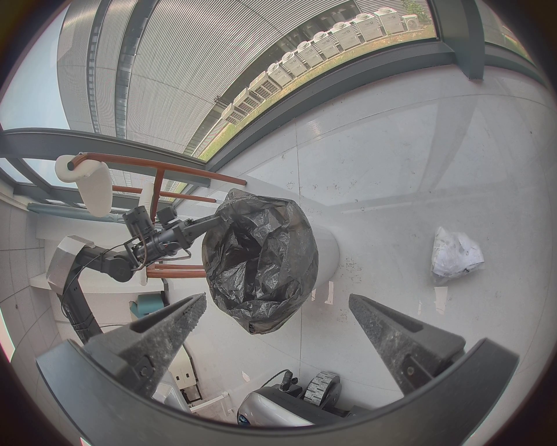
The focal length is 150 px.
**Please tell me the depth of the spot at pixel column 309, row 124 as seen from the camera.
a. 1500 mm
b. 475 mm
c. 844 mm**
b.

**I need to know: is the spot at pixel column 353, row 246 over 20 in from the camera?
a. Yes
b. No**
b.

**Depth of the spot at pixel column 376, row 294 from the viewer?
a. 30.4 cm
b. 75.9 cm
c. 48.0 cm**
a.

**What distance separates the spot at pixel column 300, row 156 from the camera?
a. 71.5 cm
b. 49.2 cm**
b.

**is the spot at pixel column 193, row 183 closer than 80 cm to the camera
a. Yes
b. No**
b.

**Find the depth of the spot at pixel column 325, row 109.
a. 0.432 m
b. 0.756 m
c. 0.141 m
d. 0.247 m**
a.

